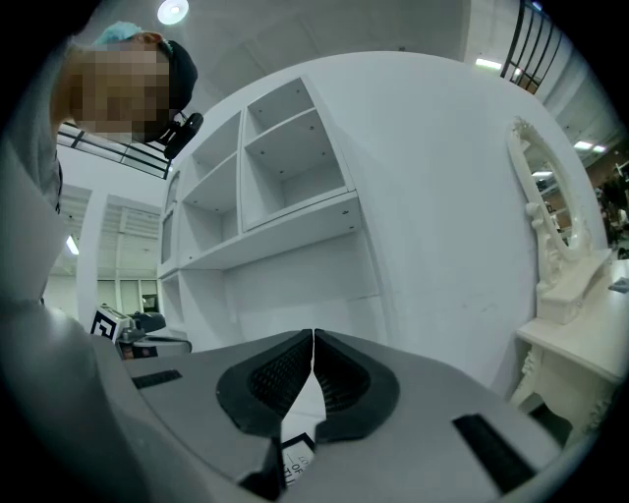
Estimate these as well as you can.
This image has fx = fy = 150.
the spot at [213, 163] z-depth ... 68 centimetres
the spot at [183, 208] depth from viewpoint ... 53 centimetres
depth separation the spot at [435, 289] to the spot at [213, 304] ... 20 centimetres
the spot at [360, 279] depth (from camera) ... 49 centimetres
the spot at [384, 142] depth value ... 47 centimetres
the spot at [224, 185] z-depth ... 53 centimetres
